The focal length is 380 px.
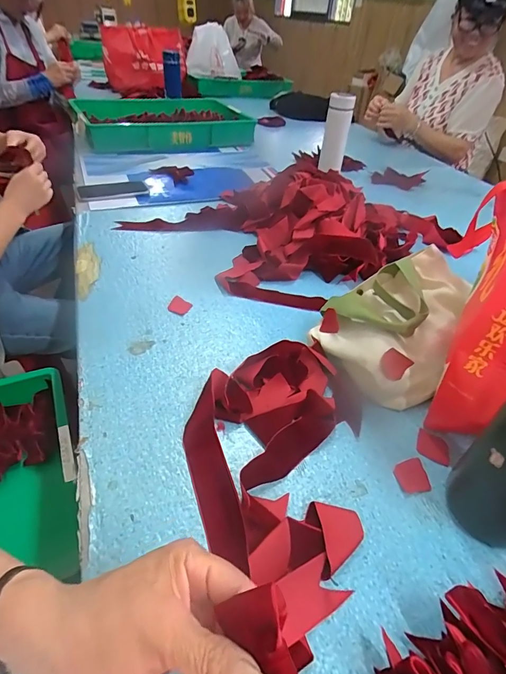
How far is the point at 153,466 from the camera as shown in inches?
15.28

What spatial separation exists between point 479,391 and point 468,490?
0.323 ft

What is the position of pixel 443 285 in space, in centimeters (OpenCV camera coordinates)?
(26.4, -7.2, 52.7)

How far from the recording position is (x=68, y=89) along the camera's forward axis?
1622mm

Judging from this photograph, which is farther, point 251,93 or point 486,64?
point 251,93

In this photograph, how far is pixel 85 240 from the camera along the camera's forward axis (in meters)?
0.750

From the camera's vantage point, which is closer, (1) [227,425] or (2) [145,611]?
(2) [145,611]

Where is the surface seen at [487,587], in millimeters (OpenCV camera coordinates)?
(201, 215, 326)

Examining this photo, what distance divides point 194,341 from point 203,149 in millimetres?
896

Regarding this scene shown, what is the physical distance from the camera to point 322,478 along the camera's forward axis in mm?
393

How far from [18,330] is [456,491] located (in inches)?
32.03

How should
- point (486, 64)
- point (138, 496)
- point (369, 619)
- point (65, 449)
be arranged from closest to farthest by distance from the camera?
point (369, 619) < point (138, 496) < point (65, 449) < point (486, 64)

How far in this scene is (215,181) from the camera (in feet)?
3.365

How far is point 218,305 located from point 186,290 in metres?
0.070

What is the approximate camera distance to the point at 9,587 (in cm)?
21.6

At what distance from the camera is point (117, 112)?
1322 mm

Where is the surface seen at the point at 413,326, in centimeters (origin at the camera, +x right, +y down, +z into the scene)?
(19.4, -1.3, 45.9)

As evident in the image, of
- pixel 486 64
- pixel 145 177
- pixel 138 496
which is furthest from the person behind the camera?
pixel 486 64

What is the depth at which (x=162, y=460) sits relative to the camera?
0.394 metres

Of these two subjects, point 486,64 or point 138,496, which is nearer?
point 138,496

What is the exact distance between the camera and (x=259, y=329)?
573mm

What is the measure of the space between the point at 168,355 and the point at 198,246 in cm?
32.5

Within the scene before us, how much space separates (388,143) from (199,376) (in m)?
1.511
